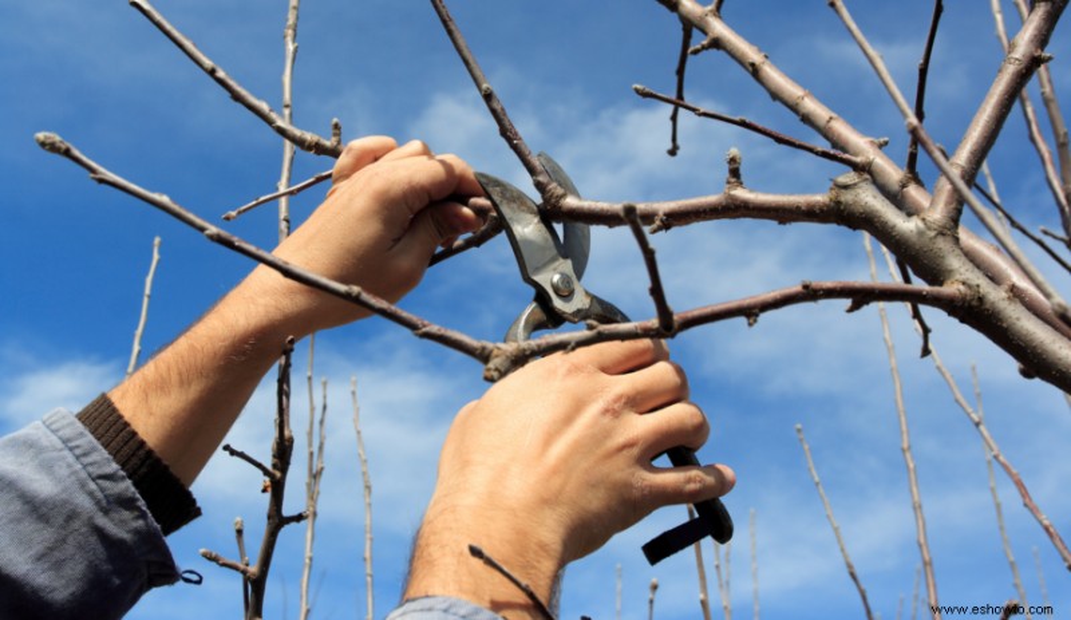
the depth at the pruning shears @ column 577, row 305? about 0.71 m
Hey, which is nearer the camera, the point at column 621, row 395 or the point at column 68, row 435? the point at column 621, row 395
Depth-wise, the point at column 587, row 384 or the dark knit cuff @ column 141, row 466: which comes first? the point at column 587, row 384
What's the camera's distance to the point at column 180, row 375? about 0.81 m
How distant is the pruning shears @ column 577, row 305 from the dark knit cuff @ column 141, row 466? about 0.25 m
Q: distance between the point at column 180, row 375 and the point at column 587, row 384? about 0.28 m
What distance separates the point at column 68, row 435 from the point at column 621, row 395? about 0.31 m
